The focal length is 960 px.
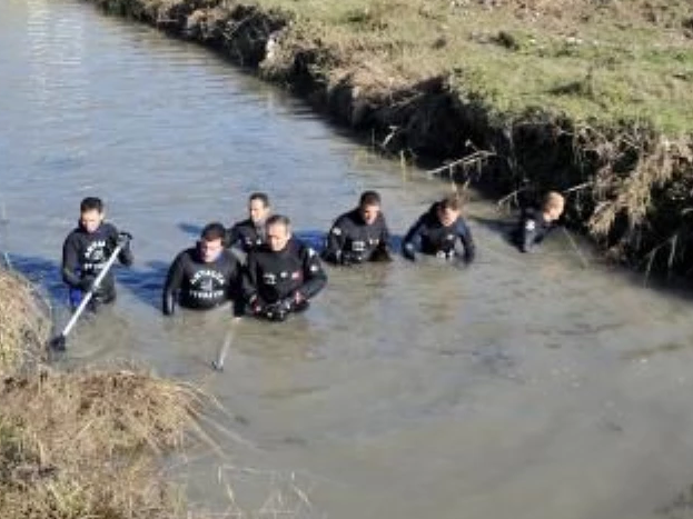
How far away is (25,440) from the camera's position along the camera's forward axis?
5189 millimetres

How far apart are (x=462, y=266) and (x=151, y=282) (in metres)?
3.54

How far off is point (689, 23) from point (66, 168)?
14.6 metres

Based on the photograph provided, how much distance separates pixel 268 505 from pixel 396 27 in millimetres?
14645

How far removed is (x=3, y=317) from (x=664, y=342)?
610 centimetres

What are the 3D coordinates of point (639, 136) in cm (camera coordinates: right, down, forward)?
(342, -147, 1165)

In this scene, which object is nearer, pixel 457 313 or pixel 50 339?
pixel 50 339

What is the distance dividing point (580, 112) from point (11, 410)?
8.73 metres

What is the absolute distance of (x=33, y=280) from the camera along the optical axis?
9881 mm

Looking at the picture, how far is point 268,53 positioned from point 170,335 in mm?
12513

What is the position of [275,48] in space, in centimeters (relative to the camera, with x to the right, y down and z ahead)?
(-152, -454, 2039)

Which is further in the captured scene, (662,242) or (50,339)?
(662,242)

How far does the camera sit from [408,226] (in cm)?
1259

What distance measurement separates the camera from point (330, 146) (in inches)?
625

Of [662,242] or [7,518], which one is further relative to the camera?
[662,242]

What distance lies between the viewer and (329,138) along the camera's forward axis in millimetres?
16315

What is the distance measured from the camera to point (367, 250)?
10.8 metres

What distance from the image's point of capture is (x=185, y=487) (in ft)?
19.7

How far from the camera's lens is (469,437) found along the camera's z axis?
7623mm

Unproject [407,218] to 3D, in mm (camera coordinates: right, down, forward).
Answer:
(793, -550, 12822)

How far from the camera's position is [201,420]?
7.39 metres

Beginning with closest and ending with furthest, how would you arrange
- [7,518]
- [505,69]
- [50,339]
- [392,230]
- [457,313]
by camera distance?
1. [7,518]
2. [50,339]
3. [457,313]
4. [392,230]
5. [505,69]

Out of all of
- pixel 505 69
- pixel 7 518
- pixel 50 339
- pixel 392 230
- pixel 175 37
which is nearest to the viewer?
pixel 7 518
